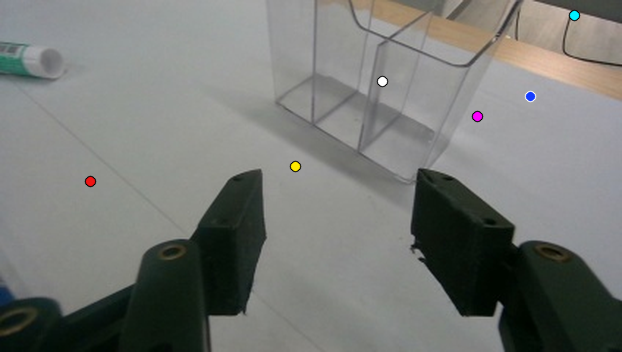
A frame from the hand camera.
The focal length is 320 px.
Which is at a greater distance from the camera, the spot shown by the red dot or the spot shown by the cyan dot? The spot shown by the cyan dot
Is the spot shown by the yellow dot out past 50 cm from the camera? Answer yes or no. No
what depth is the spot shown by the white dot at ~17.2 cm
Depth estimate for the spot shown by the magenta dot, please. ~25.0 cm
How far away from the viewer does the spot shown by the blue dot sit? ~26.9 cm
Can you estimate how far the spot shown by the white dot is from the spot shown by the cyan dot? ~222.7 cm
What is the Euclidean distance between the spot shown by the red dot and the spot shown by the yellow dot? ~13.2 cm
